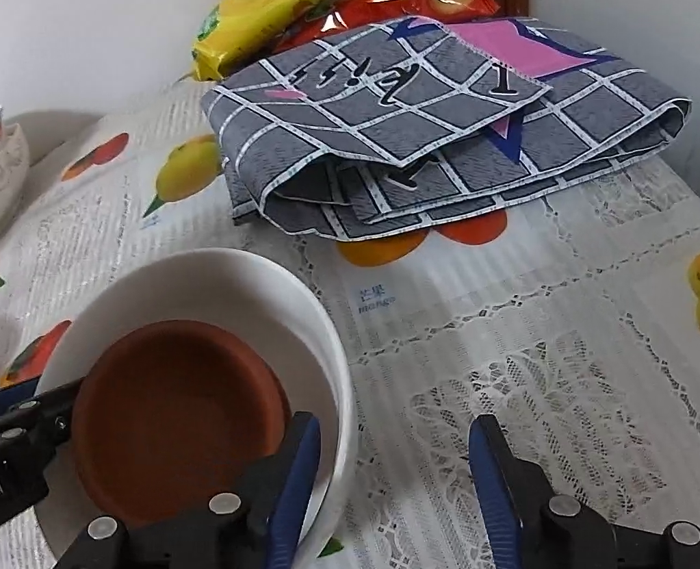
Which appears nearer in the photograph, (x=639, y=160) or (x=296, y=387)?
(x=296, y=387)

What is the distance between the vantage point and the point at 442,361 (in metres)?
0.16

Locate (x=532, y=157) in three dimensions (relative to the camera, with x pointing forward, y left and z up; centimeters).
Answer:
(19.3, -9.1, 6.6)

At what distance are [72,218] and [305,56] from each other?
0.737 ft

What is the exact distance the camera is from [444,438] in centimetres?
14.2

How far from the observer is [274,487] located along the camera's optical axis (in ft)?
0.26

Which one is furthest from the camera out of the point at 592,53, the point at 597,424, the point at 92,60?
the point at 92,60

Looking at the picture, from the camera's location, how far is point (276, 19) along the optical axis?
305mm

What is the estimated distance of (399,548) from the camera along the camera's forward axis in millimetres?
123

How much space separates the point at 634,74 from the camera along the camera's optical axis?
18.6 centimetres

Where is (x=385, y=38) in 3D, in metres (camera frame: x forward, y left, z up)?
(0.247, -0.019, 0.165)

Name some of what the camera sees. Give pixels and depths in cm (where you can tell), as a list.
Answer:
- wide white ceramic bowl [222,289]: 14.4 cm
- fruit-printed lace tablecloth [558,371]
- folded grey checked cloth [441,124]: 20.0 cm
- shallow terracotta-brown clay dish [174,412]: 12.4 cm

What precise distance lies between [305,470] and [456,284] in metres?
0.11

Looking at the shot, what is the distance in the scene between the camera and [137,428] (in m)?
0.12

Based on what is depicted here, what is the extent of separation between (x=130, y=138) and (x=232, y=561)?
39.9 centimetres

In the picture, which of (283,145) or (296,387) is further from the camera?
(283,145)

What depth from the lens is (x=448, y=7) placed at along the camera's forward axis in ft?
0.91

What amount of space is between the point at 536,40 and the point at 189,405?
293 mm
